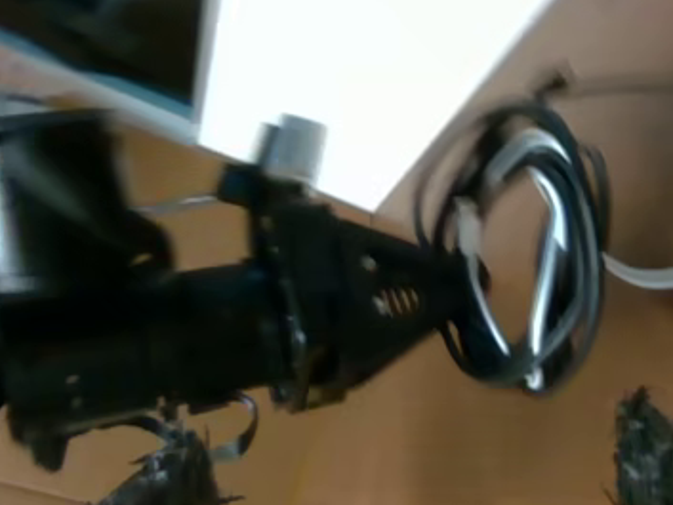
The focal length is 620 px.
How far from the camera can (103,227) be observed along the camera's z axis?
9.16 inches

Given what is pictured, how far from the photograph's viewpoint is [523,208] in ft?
1.677

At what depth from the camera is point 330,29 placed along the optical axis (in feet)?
2.619

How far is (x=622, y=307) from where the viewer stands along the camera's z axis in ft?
1.108

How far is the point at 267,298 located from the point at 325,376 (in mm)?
41

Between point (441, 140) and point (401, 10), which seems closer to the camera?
point (401, 10)

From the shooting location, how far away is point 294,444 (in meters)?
1.029

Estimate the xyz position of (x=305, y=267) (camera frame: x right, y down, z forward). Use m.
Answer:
(-0.011, 0.006, 0.247)

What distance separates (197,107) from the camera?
43.39 inches

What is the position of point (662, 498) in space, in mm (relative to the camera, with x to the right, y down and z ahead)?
(40, 30, 73)

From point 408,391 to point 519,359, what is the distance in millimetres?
390

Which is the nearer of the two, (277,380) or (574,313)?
(574,313)

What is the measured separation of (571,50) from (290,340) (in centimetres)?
42.5

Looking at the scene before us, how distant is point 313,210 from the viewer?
0.847 ft

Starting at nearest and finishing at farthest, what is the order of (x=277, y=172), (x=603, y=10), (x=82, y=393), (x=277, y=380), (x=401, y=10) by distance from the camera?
1. (x=82, y=393)
2. (x=277, y=380)
3. (x=277, y=172)
4. (x=603, y=10)
5. (x=401, y=10)

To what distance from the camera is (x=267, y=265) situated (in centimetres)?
25.9

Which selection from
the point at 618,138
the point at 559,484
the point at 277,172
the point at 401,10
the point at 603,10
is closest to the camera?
the point at 277,172

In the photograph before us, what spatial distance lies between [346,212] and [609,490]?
1.118 metres

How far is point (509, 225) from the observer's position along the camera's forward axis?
0.532 m

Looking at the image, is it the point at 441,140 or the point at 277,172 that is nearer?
the point at 277,172

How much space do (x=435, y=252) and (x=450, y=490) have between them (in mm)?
260

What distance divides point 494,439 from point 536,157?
244mm

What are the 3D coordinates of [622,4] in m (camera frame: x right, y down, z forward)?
(0.226, -0.196, 0.463)
